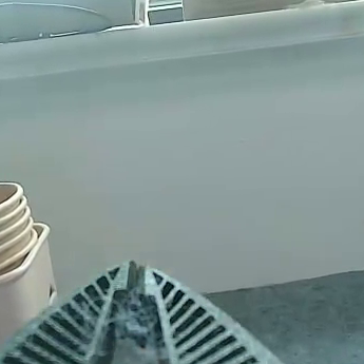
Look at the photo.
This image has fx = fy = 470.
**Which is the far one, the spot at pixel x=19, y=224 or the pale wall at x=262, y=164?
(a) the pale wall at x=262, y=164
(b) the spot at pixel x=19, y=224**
(a)

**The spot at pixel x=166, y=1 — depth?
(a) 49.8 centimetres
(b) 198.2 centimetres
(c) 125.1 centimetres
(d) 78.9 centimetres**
(d)

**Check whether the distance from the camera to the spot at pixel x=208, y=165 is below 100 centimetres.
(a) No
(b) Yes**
(b)

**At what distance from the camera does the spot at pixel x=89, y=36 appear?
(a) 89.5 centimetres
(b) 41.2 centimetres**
(b)

